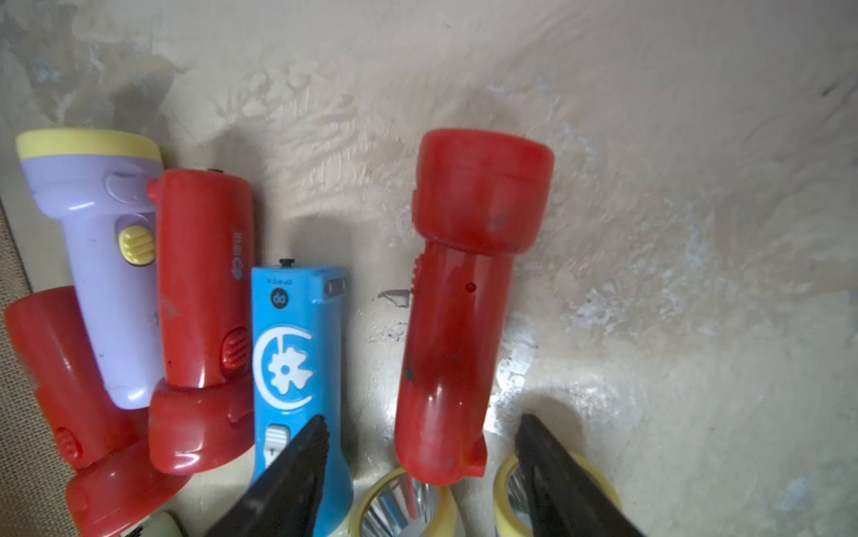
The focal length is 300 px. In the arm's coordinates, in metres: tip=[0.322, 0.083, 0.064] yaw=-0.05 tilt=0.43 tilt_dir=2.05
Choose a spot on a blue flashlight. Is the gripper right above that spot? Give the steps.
Blue flashlight: pixel (297, 348)
Going straight down, the gripper lands at: (431, 423)
Error right in the image: about -0.058 m
Error up in the image: about 0.016 m
Image right, in the arm's axes = (cos(yaw), sin(yaw)) = (cos(-0.05), sin(-0.05)) = (0.999, -0.050)
Image up, in the arm's axes = (-sin(yaw), cos(yaw)) = (0.050, 0.999)
Move = error right * image right + error up * image up = -0.058 * (0.999, -0.050) + 0.016 * (0.050, 0.999) = (-0.057, 0.019) m
Target = tip + move = (0.322, 0.083) + (-0.057, 0.019) = (0.265, 0.102) m
Length of the move = sqrt((-0.057)^2 + 0.019^2) = 0.060 m
Lined up (within 0.02 m)? 0.060 >= 0.02, so no
